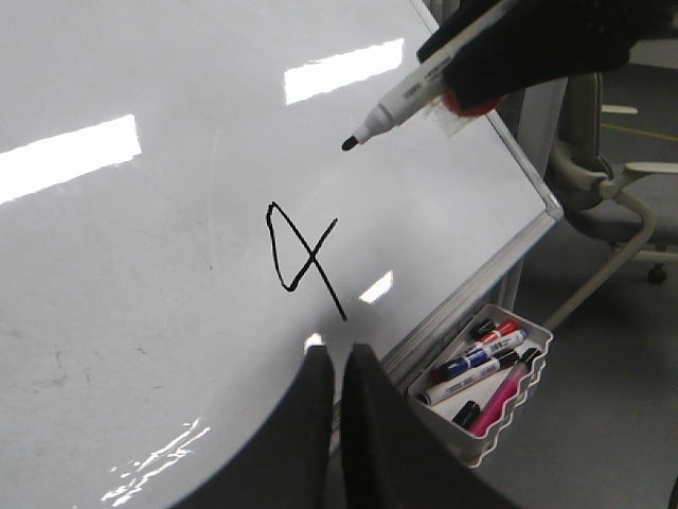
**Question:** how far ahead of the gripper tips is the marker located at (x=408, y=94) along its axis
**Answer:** about 133 mm

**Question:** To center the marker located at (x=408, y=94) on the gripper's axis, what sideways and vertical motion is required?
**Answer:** 32 mm to the right; 49 mm up

